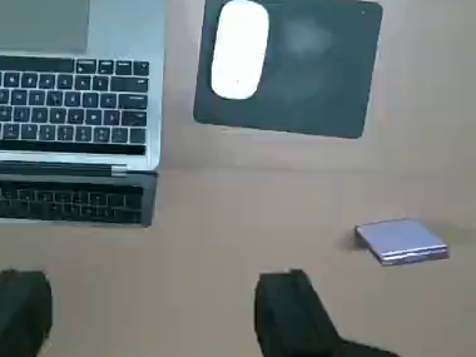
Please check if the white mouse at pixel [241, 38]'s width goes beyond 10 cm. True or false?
False

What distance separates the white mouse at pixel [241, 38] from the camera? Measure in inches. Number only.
21.5

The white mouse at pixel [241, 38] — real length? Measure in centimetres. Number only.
11.3

